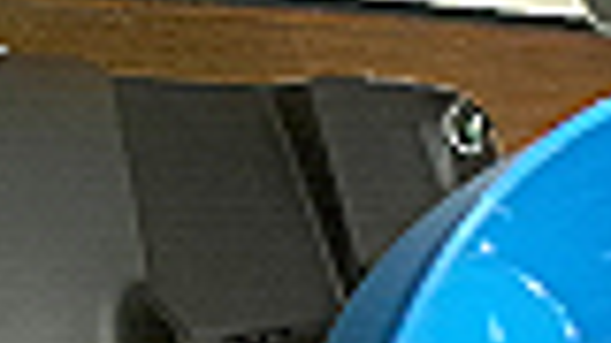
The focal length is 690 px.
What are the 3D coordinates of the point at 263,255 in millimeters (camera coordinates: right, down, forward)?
(-36, 71, 585)

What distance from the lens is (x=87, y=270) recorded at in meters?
0.456

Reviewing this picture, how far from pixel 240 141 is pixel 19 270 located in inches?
10.18

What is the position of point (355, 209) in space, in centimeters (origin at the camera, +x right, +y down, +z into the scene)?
(4.2, 3.4, 62.3)

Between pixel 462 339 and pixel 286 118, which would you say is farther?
pixel 286 118

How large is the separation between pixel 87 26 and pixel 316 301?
47.0cm

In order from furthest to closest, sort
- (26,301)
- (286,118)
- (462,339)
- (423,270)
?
(286,118), (26,301), (462,339), (423,270)

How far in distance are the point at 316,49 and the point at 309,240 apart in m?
0.469

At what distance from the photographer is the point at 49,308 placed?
43.3 centimetres

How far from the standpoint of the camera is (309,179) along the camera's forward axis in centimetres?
64.4

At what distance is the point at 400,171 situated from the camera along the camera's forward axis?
0.677 m

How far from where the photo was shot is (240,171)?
619 millimetres

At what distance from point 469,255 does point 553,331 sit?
0.035 metres

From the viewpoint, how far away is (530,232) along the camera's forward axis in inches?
7.59

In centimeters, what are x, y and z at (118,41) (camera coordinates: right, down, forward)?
(-23.4, -16.3, 85.5)

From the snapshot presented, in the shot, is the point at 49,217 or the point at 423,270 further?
the point at 49,217

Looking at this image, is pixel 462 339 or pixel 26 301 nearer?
pixel 462 339

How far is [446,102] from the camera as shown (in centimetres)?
75.1

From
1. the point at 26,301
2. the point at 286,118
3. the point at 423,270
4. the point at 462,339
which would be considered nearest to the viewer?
the point at 423,270

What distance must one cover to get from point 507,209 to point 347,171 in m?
0.455

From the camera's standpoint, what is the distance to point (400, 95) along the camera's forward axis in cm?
72.2

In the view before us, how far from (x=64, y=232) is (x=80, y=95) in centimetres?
11.2

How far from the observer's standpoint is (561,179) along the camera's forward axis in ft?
0.581
